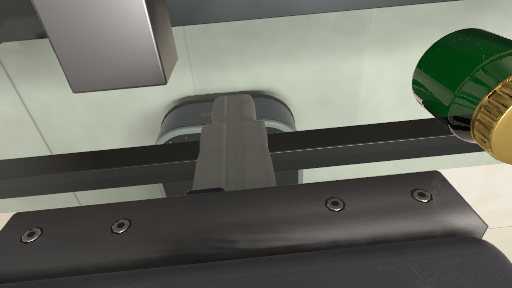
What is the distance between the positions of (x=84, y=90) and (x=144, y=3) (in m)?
0.07

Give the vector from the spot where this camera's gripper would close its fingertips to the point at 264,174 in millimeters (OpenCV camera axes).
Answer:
(14, 27, -61)

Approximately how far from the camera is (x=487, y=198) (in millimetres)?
1498

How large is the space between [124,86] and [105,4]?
0.05 metres

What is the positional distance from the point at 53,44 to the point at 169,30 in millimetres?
70

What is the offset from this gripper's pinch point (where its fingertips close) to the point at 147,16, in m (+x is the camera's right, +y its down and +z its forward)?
(-0.049, -0.053, 0.006)

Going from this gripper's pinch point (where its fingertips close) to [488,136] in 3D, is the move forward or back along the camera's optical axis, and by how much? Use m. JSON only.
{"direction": "forward", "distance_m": 0.020}

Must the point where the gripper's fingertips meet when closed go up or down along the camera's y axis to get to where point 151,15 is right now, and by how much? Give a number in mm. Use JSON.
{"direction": "up", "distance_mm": 55}

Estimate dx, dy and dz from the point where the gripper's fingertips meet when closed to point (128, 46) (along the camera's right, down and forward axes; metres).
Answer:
(-0.063, -0.039, 0.014)

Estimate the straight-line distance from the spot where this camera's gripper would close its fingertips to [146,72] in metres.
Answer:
0.07

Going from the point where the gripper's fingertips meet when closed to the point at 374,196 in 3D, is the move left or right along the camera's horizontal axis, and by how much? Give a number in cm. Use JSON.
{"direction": "right", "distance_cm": 4.0}

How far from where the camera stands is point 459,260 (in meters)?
0.06

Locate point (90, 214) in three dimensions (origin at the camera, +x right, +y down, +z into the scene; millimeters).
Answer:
(-41, 17, 75)

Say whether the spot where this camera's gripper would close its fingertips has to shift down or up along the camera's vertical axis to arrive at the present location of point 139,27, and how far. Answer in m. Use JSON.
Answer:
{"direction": "up", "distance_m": 0.048}

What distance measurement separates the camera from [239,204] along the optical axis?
7.4 cm

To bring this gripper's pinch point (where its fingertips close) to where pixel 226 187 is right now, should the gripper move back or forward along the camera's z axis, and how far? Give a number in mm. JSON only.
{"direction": "back", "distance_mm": 64}

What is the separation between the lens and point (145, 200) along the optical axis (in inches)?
3.06

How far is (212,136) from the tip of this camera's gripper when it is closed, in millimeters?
42

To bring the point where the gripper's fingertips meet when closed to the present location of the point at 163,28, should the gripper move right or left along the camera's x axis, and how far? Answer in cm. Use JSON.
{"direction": "left", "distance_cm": 4.8}

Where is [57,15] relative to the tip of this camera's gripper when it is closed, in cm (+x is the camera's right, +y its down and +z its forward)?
(-9.6, -5.2, 0.2)
